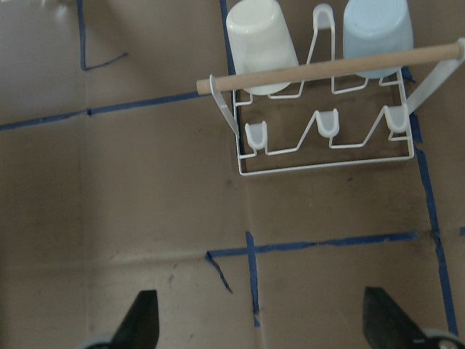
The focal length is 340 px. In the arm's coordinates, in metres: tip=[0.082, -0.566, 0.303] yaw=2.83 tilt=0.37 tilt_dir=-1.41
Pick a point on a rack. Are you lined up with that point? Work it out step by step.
Rack: at (326, 164)
Where the gripper would land: (284, 264)
Error right in the picture ≈ 0.064 m
Error up in the picture ≈ 0.131 m
Picture right, in the arm's axes = (cos(yaw), sin(yaw)) = (cos(2.83), sin(2.83)) = (-0.952, 0.307)
Picture up, in the arm's axes = (-sin(yaw), cos(yaw)) = (-0.307, -0.952)
Move = error right · picture right + error up · picture up = 0.064 · (-0.952, 0.307) + 0.131 · (-0.307, -0.952) = (-0.101, -0.105) m
Goal = tip + move = (0.082, -0.566) + (-0.101, -0.105) = (-0.019, -0.671) m
Distance to move = √((-0.101)² + (-0.105)²) = 0.146 m
Lined up (within 0.02 m)? 0.146 ≥ 0.02, so no
